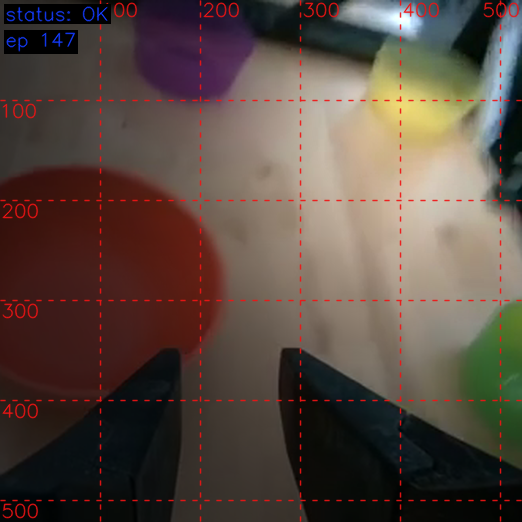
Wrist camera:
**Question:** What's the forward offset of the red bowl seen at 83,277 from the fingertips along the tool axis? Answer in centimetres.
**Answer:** 21.5

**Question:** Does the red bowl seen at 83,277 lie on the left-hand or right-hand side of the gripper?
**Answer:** left

